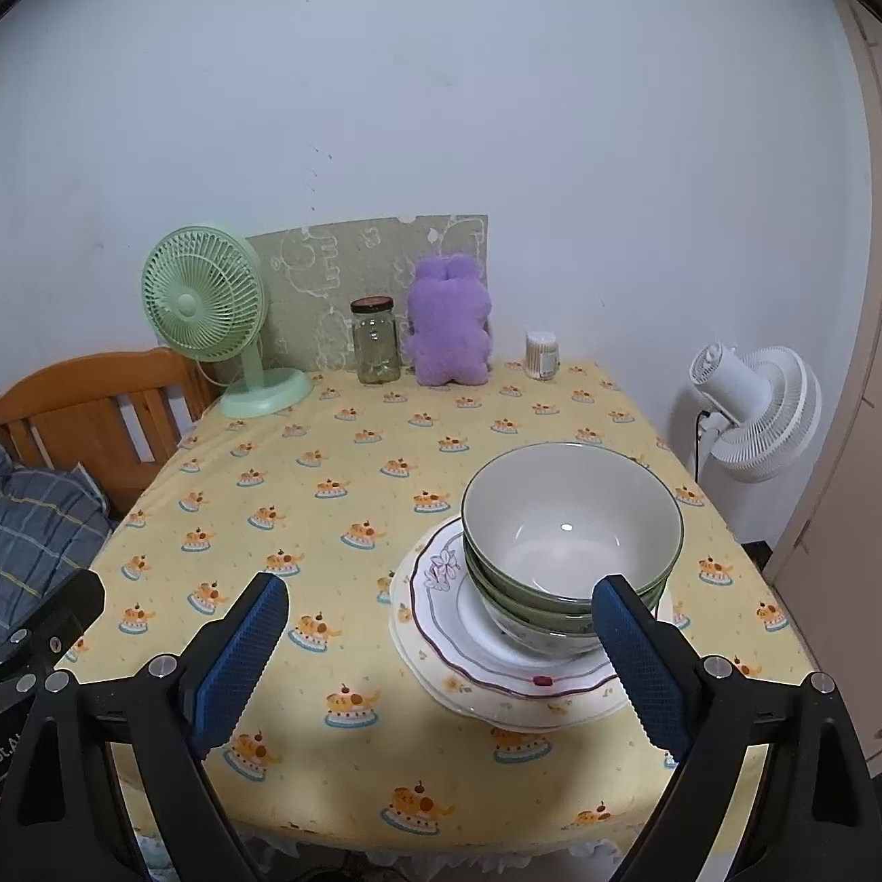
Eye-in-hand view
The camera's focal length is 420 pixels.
> To find the purple plush toy in the image after spotting the white floor fan at pixel (761, 406), should I look right or left?
left
> Counting pixel columns from the left edge, does the green desk fan at pixel (204, 305) sit in a lower-numbered column than the purple plush toy?
yes
> Which way would a fan aimed from the green desk fan at pixel (204, 305) at the white floor fan at pixel (761, 406) push the air, right or left as seen by the camera?
right
